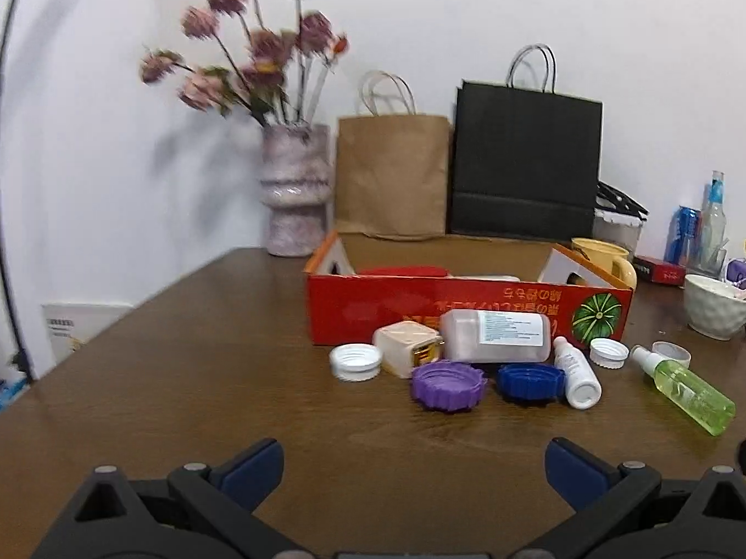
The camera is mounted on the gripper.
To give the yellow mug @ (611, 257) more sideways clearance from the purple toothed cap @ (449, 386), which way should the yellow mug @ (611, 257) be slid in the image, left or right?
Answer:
right
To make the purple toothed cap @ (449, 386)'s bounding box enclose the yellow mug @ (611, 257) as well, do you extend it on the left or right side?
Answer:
right
